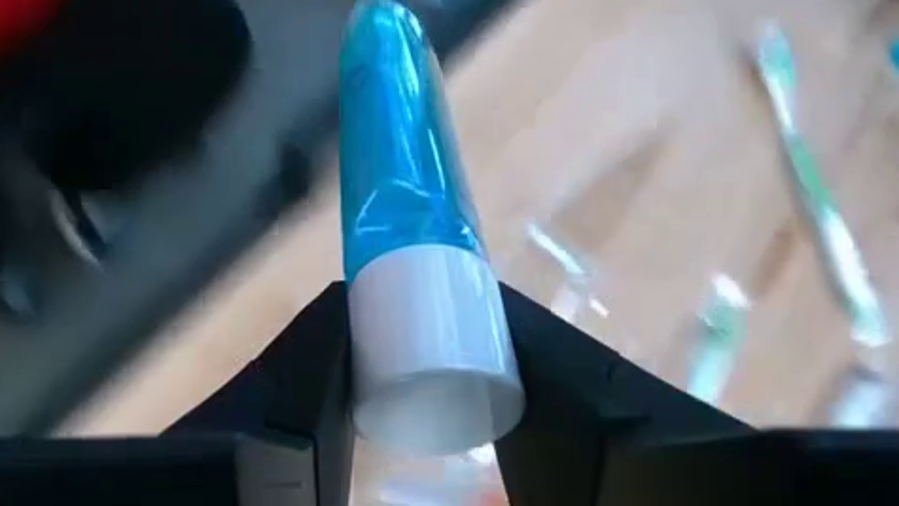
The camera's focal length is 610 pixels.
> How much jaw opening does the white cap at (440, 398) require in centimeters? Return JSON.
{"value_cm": 2.0}
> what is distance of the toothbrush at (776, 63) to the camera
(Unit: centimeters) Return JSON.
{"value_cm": 39.7}
